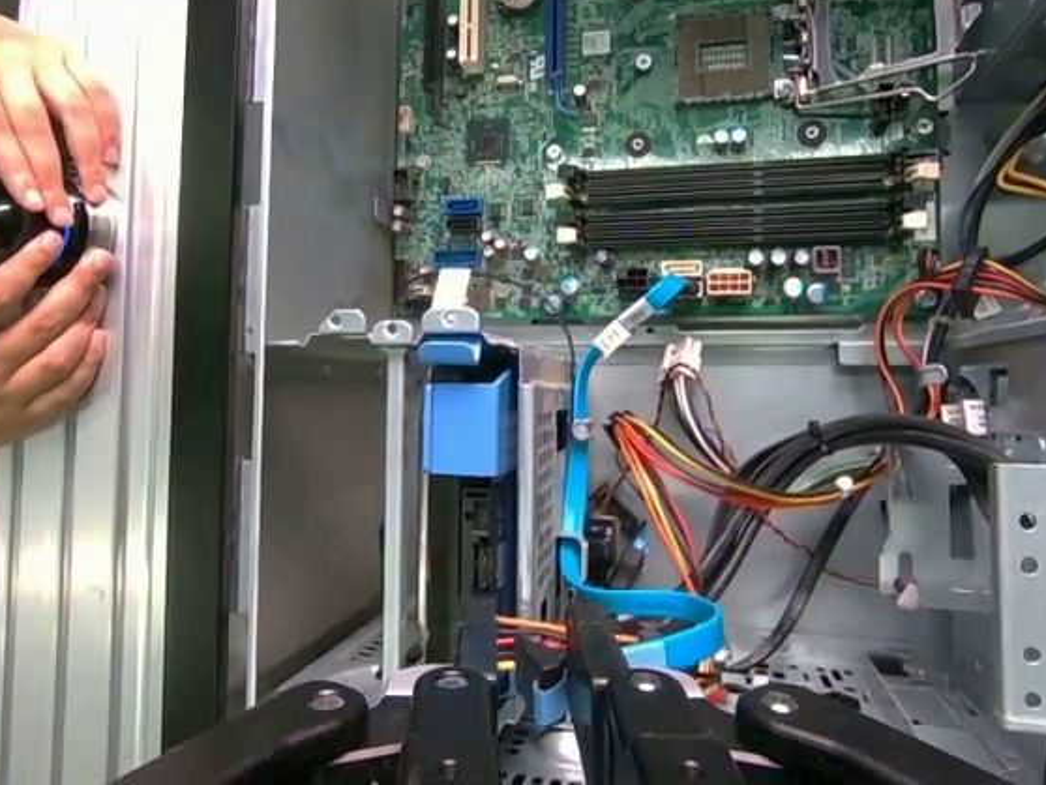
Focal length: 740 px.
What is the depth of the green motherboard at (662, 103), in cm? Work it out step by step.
Actual size ≈ 24.3 cm
Edge pixels: (400, 103), (930, 103)
Apparent size = 930 − 400 = 530 px
Distance from the camera = focal length × actual size / apparent size = 740 × 24.3 / 530 = 33.9 cm
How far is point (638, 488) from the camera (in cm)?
28.4
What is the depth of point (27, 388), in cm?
41.9
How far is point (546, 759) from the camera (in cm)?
21.6
